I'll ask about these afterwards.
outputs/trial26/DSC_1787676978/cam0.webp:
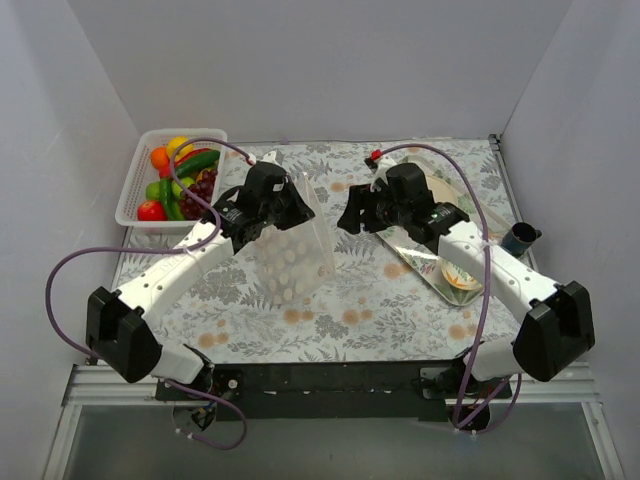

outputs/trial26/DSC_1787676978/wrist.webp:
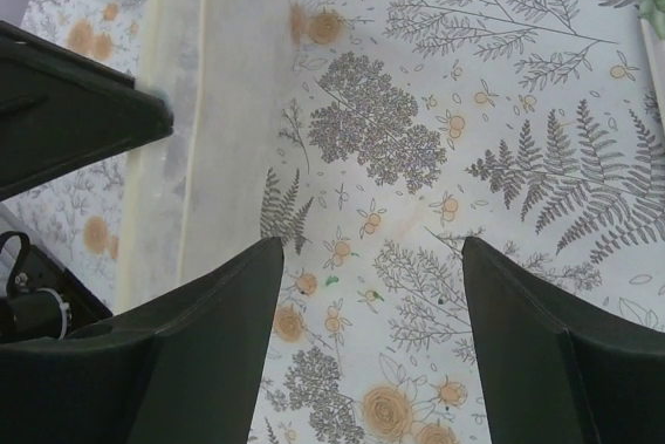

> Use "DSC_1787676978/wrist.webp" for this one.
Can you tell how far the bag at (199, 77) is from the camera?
I'd estimate 151 millimeters.
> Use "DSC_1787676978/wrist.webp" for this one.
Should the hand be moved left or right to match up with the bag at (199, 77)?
Left, no doubt.
